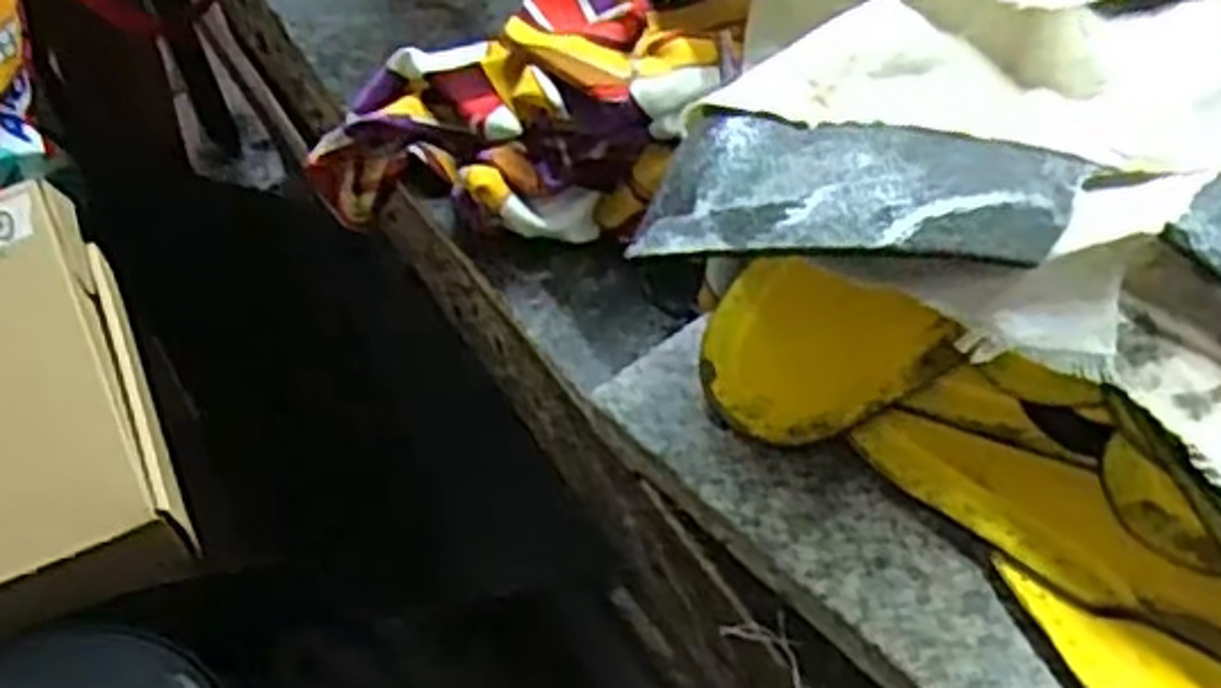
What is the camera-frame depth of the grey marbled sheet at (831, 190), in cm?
35.1
